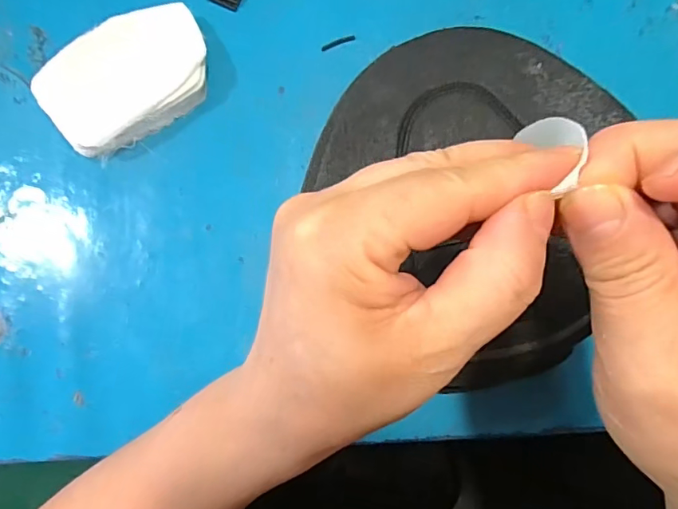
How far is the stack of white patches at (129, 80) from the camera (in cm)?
27.4
